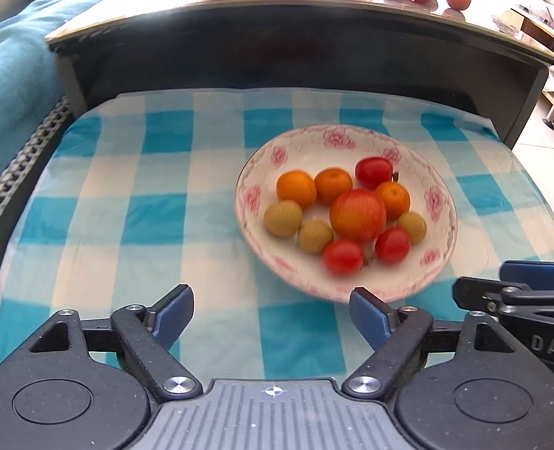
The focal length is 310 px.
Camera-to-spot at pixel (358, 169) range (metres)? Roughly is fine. From where the picture was taken, the spot at pixel (358, 169) is about 0.27 m away.
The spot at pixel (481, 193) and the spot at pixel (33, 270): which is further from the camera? Of the two, the spot at pixel (481, 193) and the spot at pixel (33, 270), the farther is the spot at pixel (481, 193).
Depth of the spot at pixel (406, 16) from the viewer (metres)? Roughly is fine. The range from the camera to the spot at pixel (406, 16) is 0.25 m.
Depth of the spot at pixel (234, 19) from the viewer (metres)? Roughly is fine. From where the picture was taken, the spot at pixel (234, 19) is about 0.25 m away.
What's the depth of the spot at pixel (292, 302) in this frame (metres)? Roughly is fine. Seen from the camera, the spot at pixel (292, 302) lies at a depth of 0.23 m.
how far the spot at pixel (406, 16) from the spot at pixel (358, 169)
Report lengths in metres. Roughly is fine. The straight-line distance between the spot at pixel (406, 16) and the spot at pixel (358, 169) is 0.17 m.
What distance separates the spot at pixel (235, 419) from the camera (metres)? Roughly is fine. The camera is separated from the spot at pixel (235, 419) by 0.05 m.
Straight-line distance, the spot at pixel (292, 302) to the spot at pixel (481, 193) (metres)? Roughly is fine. Measured point to point, the spot at pixel (292, 302) and the spot at pixel (481, 193) are 0.24 m apart.
